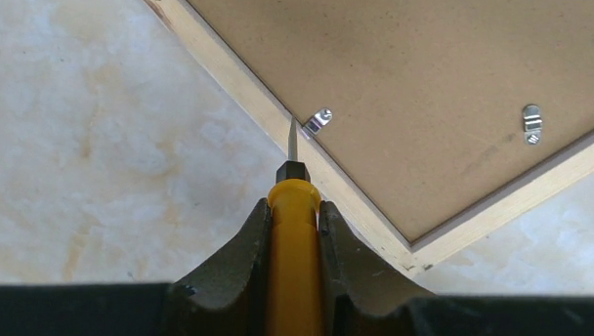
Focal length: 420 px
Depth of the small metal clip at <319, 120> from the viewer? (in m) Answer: ~0.247 metres
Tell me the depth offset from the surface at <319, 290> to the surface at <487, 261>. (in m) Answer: ~0.170 metres
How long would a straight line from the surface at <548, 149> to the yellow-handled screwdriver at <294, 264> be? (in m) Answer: ~0.192 metres
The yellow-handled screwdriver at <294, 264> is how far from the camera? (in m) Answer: ~0.105 metres
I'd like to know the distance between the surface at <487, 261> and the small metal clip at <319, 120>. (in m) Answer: ~0.141 metres
